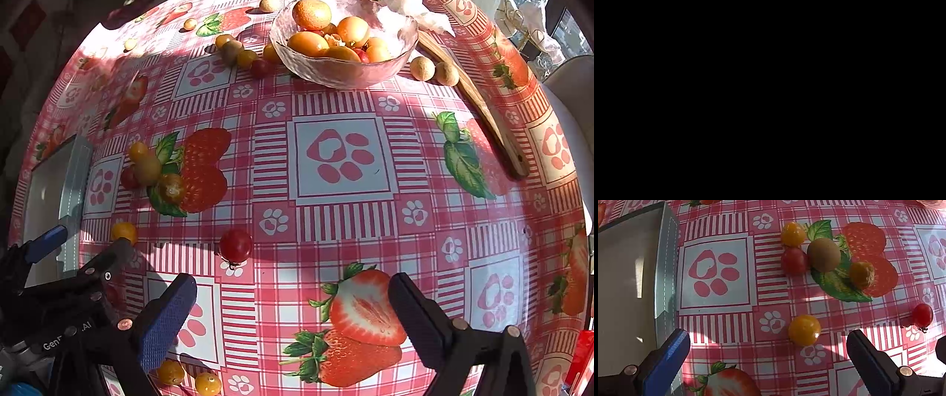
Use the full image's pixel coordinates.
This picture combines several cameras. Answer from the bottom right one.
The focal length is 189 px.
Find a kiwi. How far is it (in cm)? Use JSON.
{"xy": [823, 254], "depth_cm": 13.9}
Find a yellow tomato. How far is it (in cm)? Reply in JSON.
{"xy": [804, 330], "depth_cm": 12.4}
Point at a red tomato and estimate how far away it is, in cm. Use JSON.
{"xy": [794, 260], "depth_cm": 14.3}
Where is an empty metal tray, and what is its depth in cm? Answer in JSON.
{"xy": [609, 287], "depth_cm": 16.4}
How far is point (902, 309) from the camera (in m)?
0.137
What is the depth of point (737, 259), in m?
0.166
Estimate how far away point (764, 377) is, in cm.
13.2
